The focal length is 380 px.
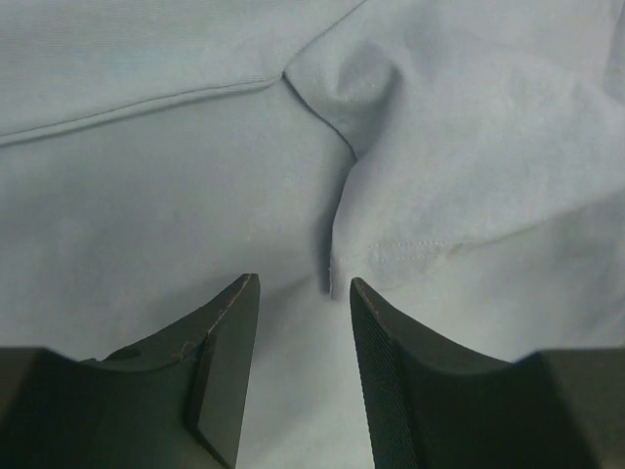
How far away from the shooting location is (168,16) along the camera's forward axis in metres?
0.13

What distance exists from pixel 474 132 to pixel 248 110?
0.338ft

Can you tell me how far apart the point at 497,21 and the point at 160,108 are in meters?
0.17

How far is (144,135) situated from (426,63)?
0.402ft

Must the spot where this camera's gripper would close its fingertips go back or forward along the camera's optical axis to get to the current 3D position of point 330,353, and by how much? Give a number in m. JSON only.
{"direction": "forward", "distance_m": 0.032}

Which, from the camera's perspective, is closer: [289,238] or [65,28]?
[65,28]

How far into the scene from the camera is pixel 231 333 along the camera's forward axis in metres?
0.10

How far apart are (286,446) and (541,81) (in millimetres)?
210

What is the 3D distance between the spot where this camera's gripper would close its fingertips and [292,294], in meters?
0.02

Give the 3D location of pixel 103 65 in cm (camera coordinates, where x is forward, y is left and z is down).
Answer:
(12.6, 6.7, -5.7)

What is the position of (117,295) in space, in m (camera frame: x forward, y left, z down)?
(0.139, 0.068, 0.021)

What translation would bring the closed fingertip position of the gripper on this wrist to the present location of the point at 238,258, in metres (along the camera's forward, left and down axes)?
(0.006, 0.025, -0.010)

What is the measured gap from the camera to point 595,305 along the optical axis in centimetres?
26.7

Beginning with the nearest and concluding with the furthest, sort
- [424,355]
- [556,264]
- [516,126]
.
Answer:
[424,355]
[516,126]
[556,264]

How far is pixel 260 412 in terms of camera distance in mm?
171

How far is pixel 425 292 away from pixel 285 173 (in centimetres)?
9.8

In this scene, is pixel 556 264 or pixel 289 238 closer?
pixel 289 238

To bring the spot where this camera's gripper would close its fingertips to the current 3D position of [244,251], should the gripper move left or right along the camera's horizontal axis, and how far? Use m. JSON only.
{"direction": "left", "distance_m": 0.023}

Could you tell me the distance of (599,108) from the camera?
18.6 centimetres

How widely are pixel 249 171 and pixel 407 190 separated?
67mm

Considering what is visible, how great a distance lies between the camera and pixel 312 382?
0.18m

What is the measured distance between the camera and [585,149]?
0.19m

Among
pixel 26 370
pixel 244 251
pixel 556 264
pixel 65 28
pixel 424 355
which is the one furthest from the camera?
pixel 556 264

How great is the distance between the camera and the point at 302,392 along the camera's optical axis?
17.8 cm

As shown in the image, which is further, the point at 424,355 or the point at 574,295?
the point at 574,295

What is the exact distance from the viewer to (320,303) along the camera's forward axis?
6.86 inches

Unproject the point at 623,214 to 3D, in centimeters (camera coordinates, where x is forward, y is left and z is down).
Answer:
(26.4, -22.2, -1.6)
